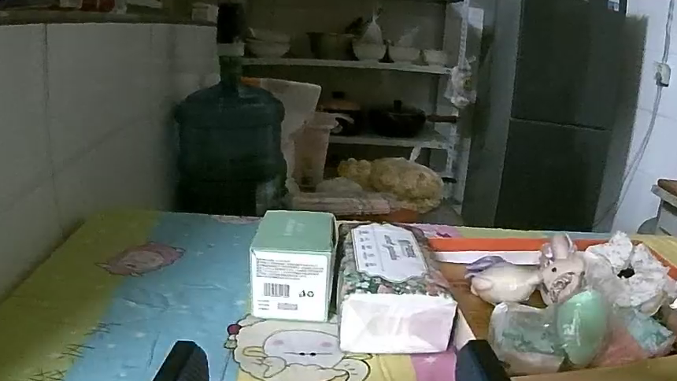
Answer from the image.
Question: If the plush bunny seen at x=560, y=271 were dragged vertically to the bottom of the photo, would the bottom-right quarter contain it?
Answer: yes

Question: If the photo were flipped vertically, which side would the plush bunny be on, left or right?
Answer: right

